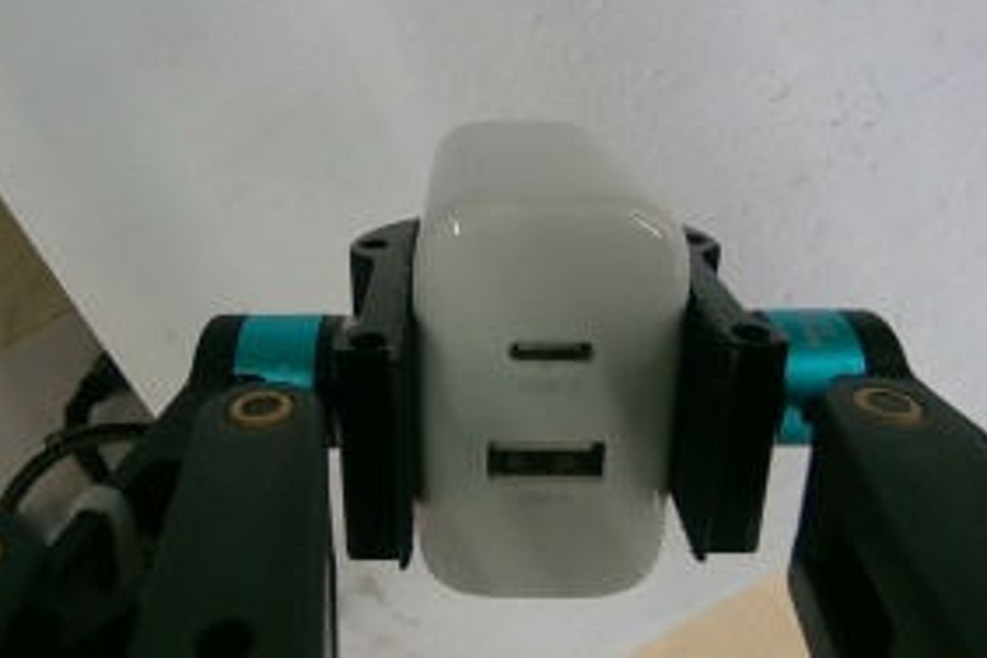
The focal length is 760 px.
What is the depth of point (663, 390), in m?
0.087
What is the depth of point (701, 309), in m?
0.084
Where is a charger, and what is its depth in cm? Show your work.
Position in the image: (554, 257)
Endpoints: (421, 360), (677, 360)
Size in the image = 677 − 421 = 256 px
Real size ≈ 2.9 cm
Distance = focal length × real size ÷ size in the image = 760 × 2.9 ÷ 256 = 8.6 cm
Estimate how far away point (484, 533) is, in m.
0.092
